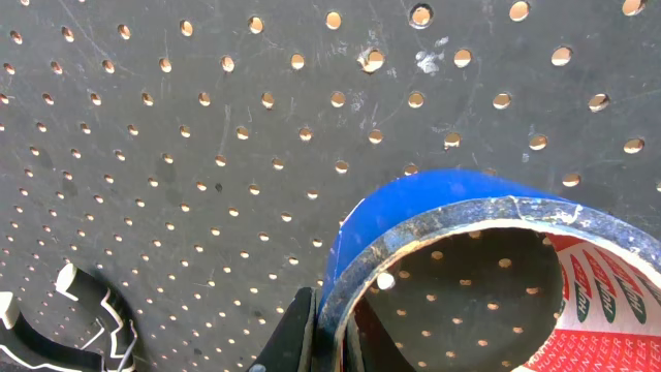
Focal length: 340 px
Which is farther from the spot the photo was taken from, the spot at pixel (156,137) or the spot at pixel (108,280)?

the spot at pixel (108,280)

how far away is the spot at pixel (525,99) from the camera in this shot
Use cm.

10.4 centimetres

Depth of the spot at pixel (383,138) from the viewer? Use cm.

12.2 centimetres

